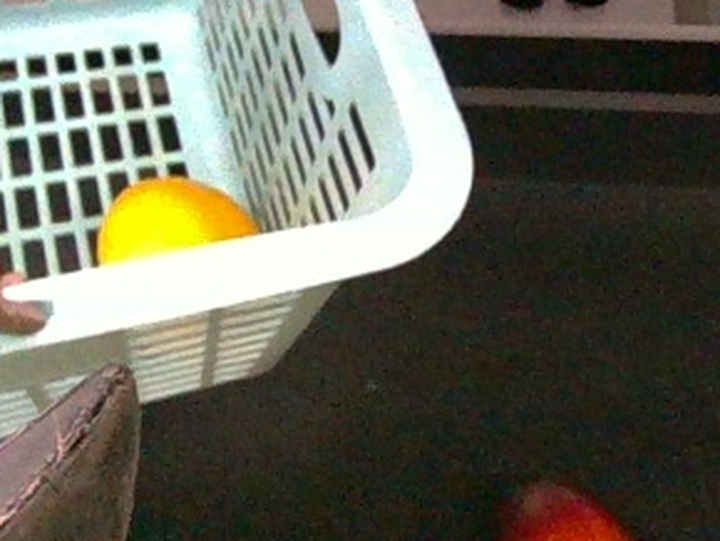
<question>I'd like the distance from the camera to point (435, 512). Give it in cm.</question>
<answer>54.4 centimeters</answer>
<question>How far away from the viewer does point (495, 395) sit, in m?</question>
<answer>0.594 meters</answer>
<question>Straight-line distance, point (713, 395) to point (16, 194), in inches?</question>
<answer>16.1 inches</answer>
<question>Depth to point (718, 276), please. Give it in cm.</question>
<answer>68.2 centimeters</answer>
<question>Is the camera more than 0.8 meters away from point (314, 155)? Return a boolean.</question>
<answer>false</answer>
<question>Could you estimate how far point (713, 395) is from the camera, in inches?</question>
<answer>23.4 inches</answer>
